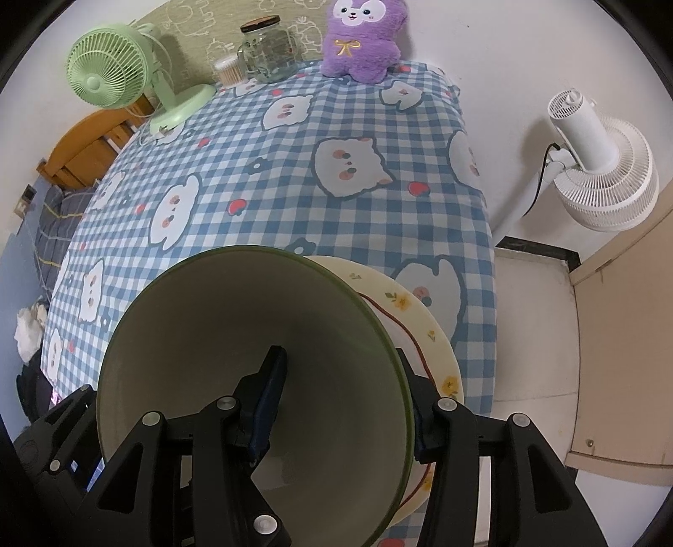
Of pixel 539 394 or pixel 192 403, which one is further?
pixel 539 394

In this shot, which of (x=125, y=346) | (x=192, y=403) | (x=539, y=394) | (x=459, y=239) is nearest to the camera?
(x=125, y=346)

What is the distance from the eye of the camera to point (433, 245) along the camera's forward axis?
0.714 ft

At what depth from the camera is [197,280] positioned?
10.1cm

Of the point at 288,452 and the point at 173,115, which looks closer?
the point at 288,452

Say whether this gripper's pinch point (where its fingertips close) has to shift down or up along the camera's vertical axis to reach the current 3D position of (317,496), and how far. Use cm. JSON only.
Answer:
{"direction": "down", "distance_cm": 5.6}

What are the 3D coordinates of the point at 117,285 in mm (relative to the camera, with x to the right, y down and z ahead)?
(-292, -4, 257)

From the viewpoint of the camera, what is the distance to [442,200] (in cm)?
23.3

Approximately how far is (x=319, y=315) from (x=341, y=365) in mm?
22

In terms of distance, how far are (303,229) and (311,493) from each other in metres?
0.212

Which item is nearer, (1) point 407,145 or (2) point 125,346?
(2) point 125,346

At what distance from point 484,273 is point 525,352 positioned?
36.39 inches

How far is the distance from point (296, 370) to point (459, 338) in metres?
0.138

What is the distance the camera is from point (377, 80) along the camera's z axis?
0.324 metres

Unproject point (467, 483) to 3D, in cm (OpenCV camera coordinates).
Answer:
(3.2, 4.7, 4.3)

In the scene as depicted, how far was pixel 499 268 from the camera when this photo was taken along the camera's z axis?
37.05 inches

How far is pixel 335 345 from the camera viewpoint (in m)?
0.096

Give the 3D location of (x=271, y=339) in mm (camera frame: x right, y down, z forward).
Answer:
(-30, 24, 118)

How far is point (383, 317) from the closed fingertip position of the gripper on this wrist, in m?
0.042

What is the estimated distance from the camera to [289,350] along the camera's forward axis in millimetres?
116

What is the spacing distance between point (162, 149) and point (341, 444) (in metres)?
0.525

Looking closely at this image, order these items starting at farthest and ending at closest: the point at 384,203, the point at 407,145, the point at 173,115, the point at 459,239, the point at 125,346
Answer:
1. the point at 173,115
2. the point at 407,145
3. the point at 384,203
4. the point at 459,239
5. the point at 125,346

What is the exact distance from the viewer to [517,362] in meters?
0.810

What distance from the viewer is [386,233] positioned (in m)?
0.227

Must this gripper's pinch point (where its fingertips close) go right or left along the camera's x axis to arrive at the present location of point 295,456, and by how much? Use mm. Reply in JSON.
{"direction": "left", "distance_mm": 21}

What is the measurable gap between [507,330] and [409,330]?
0.964 metres

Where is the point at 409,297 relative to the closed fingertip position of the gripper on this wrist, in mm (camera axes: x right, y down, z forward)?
(48, -31, 36)
